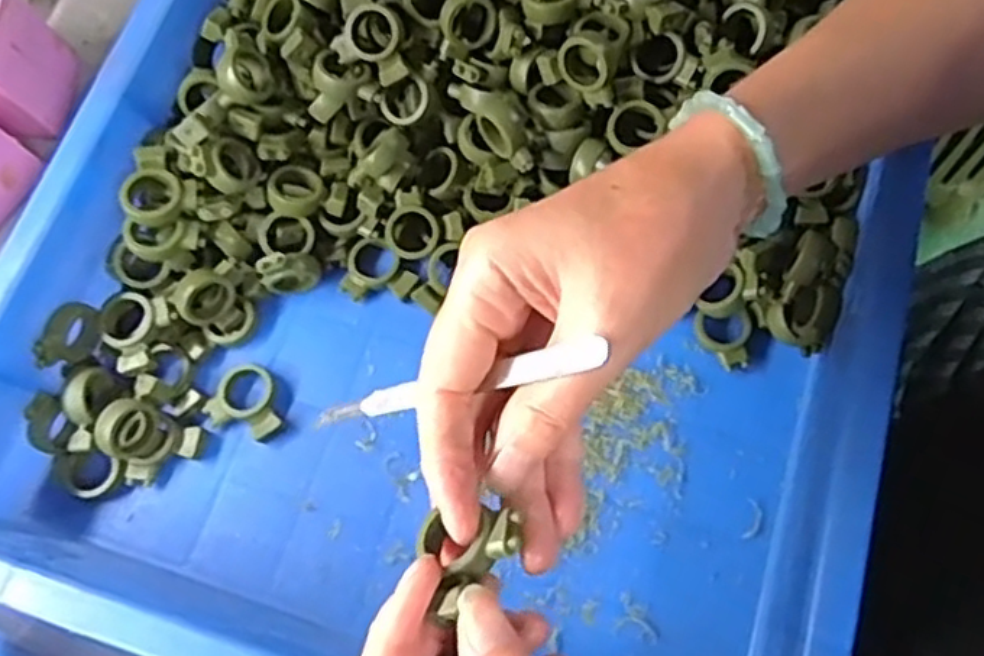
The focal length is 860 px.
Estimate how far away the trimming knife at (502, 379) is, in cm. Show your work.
Opposite edges: (318, 422), (609, 349)
Real size parallel to the image plane ≈ 10.0 cm
Size in the image = √((609 - 318)² + (422 - 349)²) = 300 px
Distance = focal length × real size / size in the image = 860 × 10.0 / 300 = 28.7 cm
